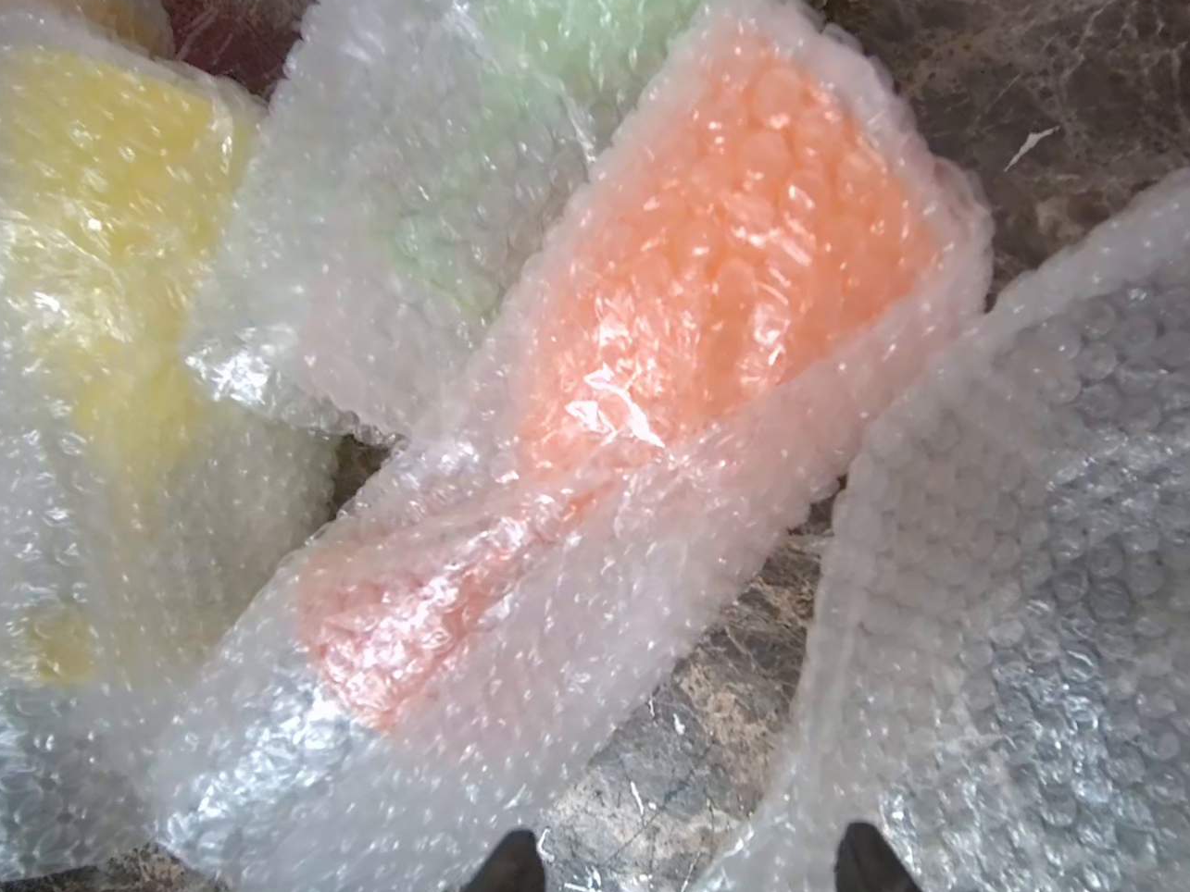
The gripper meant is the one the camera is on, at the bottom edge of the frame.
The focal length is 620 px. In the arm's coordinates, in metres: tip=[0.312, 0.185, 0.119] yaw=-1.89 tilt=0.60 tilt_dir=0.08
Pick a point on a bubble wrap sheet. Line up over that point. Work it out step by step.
Bubble wrap sheet: at (750, 281)
Spot straight below the gripper: (778, 708)
Error right in the image ≈ 0.005 m, ignoring height (the point only appears left of the landing spot because of the viewpoint)
Error up in the image ≈ 0.094 m
Image right, in the arm's axes = (cos(yaw), sin(yaw)) = (cos(-1.89), sin(-1.89)) = (-0.314, -0.949)
Image up, in the arm's axes = (-sin(yaw), cos(yaw)) = (0.949, -0.314)
Move = error right * image right + error up * image up = 0.005 * (-0.314, -0.949) + 0.094 * (0.949, -0.314) = (0.088, -0.034) m
New position = tip + move = (0.312, 0.185) + (0.088, -0.034) = (0.400, 0.151) m
Distance to move = sqrt(0.088^2 + (-0.034)^2) = 0.094 m
Lined up before the move (within 0.02 m)? 0.094 >= 0.02, so no
